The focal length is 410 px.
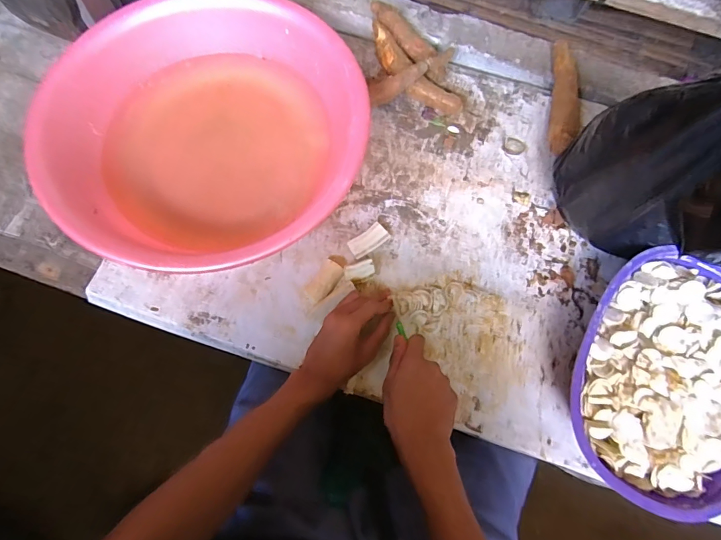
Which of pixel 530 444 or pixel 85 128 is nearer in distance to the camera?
pixel 530 444

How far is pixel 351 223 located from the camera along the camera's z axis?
594 millimetres

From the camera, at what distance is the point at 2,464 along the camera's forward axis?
0.923 meters

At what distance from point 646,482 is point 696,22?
73.0 cm

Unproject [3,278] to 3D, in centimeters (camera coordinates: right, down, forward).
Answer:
(-96.4, 2.2, 110.3)

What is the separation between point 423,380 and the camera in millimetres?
439

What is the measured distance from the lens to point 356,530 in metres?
0.452

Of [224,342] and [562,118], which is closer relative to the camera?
[224,342]

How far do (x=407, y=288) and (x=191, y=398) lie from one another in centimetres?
80.7

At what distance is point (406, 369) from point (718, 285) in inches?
16.37

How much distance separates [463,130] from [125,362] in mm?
997

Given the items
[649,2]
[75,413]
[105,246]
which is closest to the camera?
[105,246]

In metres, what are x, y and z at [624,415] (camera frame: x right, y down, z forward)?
(0.296, 0.163, 0.458)

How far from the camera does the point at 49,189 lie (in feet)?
1.599

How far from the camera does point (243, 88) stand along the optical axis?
0.631 metres

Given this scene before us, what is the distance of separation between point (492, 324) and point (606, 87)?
440 millimetres

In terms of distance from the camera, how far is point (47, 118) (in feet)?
1.731

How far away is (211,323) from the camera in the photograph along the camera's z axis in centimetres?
54.9

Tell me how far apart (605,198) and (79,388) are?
1203 mm

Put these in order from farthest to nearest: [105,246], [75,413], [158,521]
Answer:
[75,413] > [105,246] > [158,521]

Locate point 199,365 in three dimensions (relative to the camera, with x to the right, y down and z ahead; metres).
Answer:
(-0.437, 0.260, 1.110)

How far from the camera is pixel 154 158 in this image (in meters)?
0.589

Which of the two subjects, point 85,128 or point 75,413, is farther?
point 75,413
